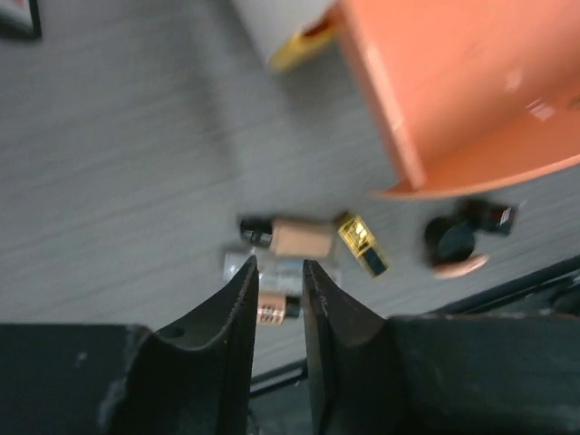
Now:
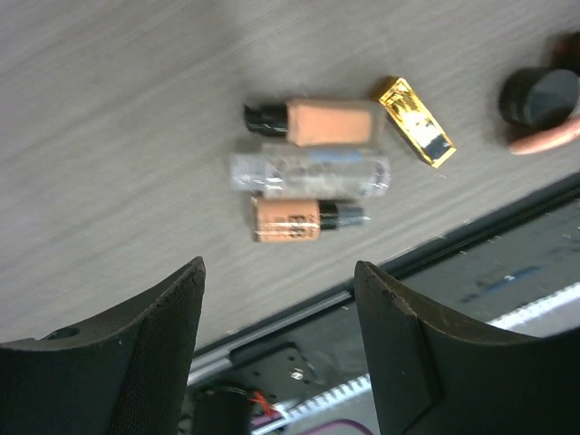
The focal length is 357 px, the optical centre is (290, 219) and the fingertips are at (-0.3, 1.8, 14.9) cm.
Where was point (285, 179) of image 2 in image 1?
[263, 278]
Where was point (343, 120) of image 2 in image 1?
[310, 241]
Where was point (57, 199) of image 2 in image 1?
[79, 269]
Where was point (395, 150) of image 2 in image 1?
[346, 264]
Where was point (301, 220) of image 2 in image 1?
[271, 309]
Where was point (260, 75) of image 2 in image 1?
[255, 200]
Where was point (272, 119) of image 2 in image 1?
[260, 231]
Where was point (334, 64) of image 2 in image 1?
[309, 200]
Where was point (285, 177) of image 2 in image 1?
[264, 276]
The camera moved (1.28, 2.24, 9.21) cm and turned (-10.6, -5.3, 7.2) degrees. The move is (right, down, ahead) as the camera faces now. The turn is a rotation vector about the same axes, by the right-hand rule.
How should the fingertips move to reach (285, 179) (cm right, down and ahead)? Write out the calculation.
Match in image 1: (263, 278)
Lens distortion: small
Without the rotation = (263, 278) rotated by (10.6, 5.3, -7.2) degrees = (300, 212)
Disparity in y = 212 - 179 = 33 px
Pixels from centre = 212 - 219 = -7 px
Depth = (focal length × move down - pixels from centre × move ahead) / disparity = (357 × 2.24 - (-7) × 9.21) / 33 = (799.68 - (-64.47)) / 33 = 864.15 / 33 = 26.2 cm
Right of the camera = (x - centre x) × depth / focal length = (285 - 290) × 26.2 / 357 = -0.4 cm
Down from the camera = (y - centre y) × depth / focal length = (179 - 219) × 26.2 / 357 = -2.9 cm
From the fingertips = (right, down, depth) - fingertips = (-0.4, -2.9, 26.2) - (-0.3, 1.8, 14.9) = (-0.1, -4.7, 11.3) cm
Would the fingertips close on that exact spot? no
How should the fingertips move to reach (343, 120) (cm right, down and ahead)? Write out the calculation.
Match in image 1: (310, 241)
Lens distortion: small
Without the rotation = (310, 241) rotated by (10.6, 5.3, -7.2) degrees = (342, 170)
Disparity in y = 170 - 120 = 50 px
Pixels from centre = 170 - 219 = -49 px
Depth = (focal length × move down - pixels from centre × move ahead) / disparity = (357 × 2.24 - (-49) × 9.21) / 50 = (799.68 - (-451.29)) / 50 = 1250.97 / 50 = 25.0 cm
Right of the camera = (x - centre x) × depth / focal length = (343 - 290) × 25.0 / 357 = 3.7 cm
Down from the camera = (y - centre y) × depth / focal length = (120 - 219) × 25.0 / 357 = -6.9 cm
From the fingertips = (right, down, depth) - fingertips = (3.7, -6.9, 25.0) - (-0.3, 1.8, 14.9) = (4.0, -8.7, 10.1) cm
Would the fingertips close on that exact spot? no
